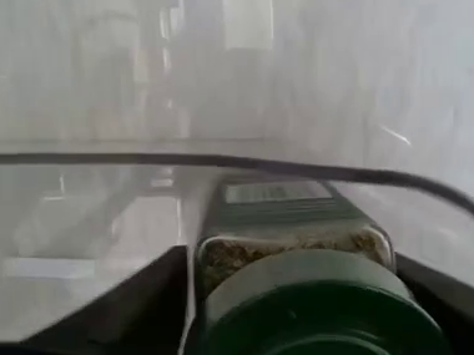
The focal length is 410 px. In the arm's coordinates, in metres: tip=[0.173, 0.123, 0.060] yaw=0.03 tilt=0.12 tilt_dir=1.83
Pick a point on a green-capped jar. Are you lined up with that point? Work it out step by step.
Green-capped jar: pixel (306, 298)
Going straight down, the gripper lands at: (282, 262)
Error right in the picture ≈ 0.001 m
Error up in the picture ≈ 0.012 m (as if seen from straight overhead; perspective puts the point's pixel below the landing spot)
Picture right, in the arm's axes = (cos(yaw), sin(yaw)) = (cos(0.03), sin(0.03)) = (1.000, 0.030)
Picture up, in the arm's axes = (-sin(yaw), cos(yaw)) = (-0.030, 1.000)
Move = error right × picture right + error up × picture up = 0.001 × (1.000, 0.030) + 0.012 × (-0.030, 1.000) = (0.001, 0.012) m
Goal = tip + move = (0.173, 0.123) + (0.001, 0.012) = (0.174, 0.135) m
Distance to move = √(0.001² + 0.012²) = 0.012 m
Lined up (within 0.02 m)? 0.012 < 0.02, so yes
